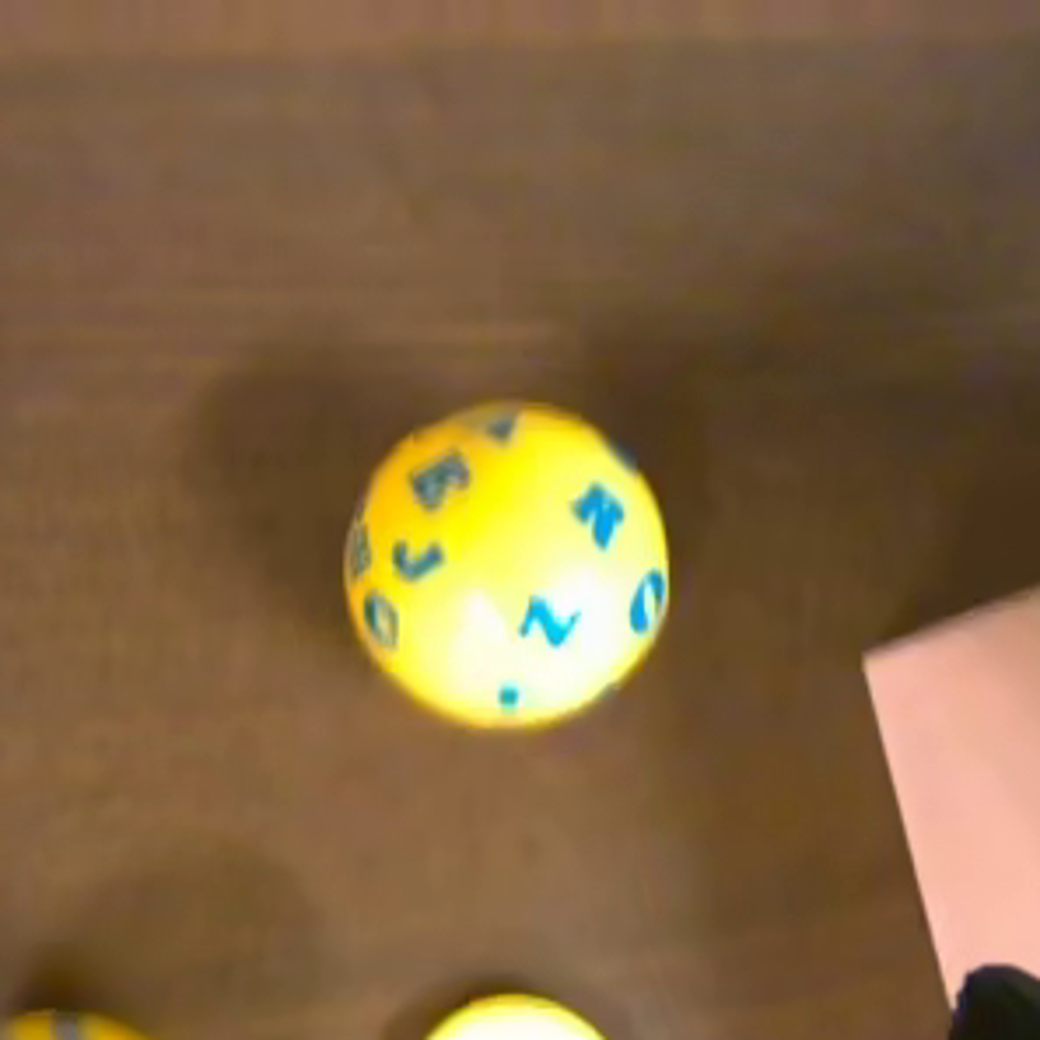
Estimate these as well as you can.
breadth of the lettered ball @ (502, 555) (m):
0.065
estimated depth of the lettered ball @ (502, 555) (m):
0.215
